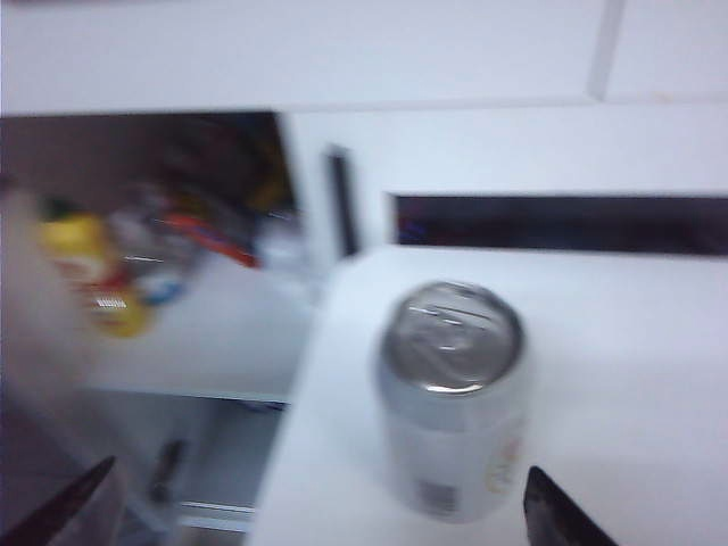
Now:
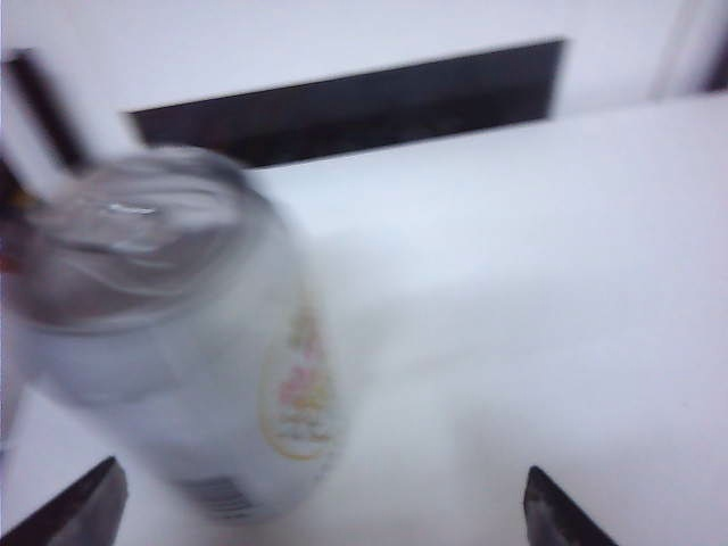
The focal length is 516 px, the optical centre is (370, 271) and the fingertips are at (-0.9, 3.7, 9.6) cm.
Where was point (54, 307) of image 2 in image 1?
[405, 368]
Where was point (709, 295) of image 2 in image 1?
out of view
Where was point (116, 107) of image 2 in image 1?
[383, 188]
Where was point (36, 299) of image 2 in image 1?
[396, 360]
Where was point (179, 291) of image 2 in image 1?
[472, 379]
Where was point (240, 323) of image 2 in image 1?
[502, 410]
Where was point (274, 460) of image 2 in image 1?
[482, 489]
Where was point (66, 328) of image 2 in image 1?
[411, 381]
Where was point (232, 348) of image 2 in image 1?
[493, 422]
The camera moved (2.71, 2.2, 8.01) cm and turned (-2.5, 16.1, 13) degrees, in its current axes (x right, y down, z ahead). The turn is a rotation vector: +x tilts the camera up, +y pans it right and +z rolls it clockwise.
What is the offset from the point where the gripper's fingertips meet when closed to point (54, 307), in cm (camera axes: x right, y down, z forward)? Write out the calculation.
Match in image 1: (405, 368)
Lens distortion: small
Corrected for the turn = (405, 368) rotated by (2.5, -16.1, -13) degrees = (279, 352)
Shift in x = 279 − 54 = 225 px
Pixels from centre = 279 − 370 = -91 px
Depth = (focal length × move right − pixels from centre × move ahead) ÷ shift = (516 × 2.71 − (-91) × 8.01) ÷ 225 = (1398.36 − (-728.91)) ÷ 225 = 2127.27 ÷ 225 = 9.5 cm
Right of the camera = (x − centre x) × depth ÷ focal length = (54 − 370) × 9.5 ÷ 516 = -5.8 cm
Down from the camera = (y − centre y) × depth ÷ focal length = (307 − 271) × 9.5 ÷ 516 = 0.7 cm
From the fingertips = (right, down, depth) − fingertips = (-5.8, 0.7, 9.5) − (-0.9, 3.7, 9.6) = (-4.9, -3.0, -0.1) cm
Between the fingers? no
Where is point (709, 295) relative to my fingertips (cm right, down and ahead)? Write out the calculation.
Match in image 1: out of view, so can't triangulate
Estimated depth ≈ 23.0 cm
Right of the camera = (x − centre x) × depth ÷ focal length = (709 − 370) × 23.0 ÷ 516 = 15.1 cm
Down from the camera = (y − centre y) × depth ÷ focal length = (295 − 271) × 23.0 ÷ 516 = 1.1 cm
From the fingertips = (right, down, depth) − fingertips = (15.1, 1.1, 23.0) − (-0.9, 3.7, 9.6) = (16.0, -2.6, 13.4) cm
Between the fingers? no
